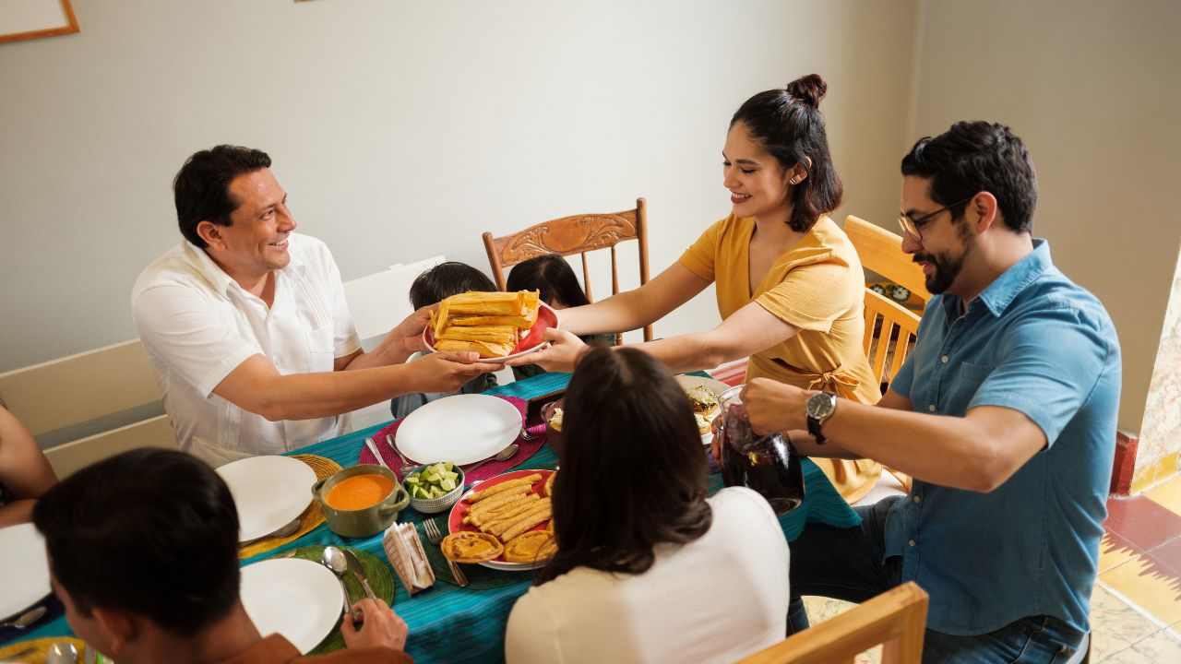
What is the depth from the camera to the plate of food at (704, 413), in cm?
173.1
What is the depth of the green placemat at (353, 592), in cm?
137.4
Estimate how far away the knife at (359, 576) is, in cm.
139.7
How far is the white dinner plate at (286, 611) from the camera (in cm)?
132.6
